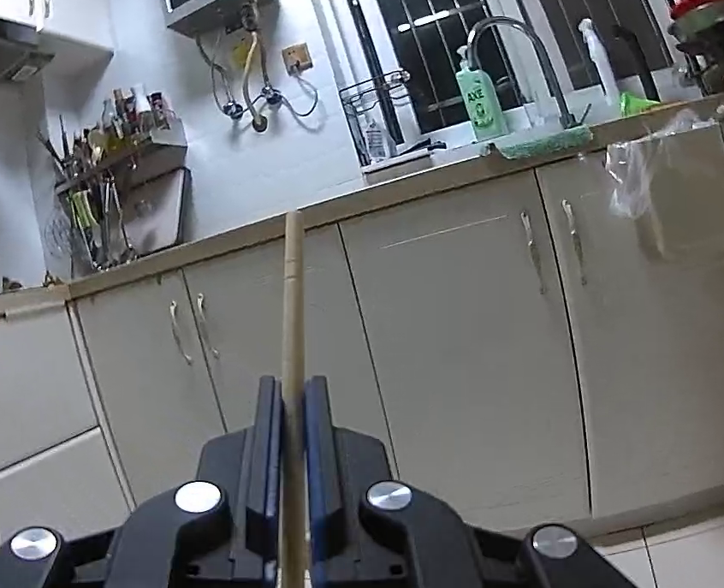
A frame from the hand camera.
Question: what depth is the spot at <567, 469> at
Tell me briefly.
Answer: Maybe 91.8 cm.

Question: what depth is the spot at <270, 430> at
Tell me briefly.
Answer: Maybe 10.3 cm.

Question: what depth is the spot at <501, 467> at
Tell me briefly.
Answer: Maybe 95.7 cm.

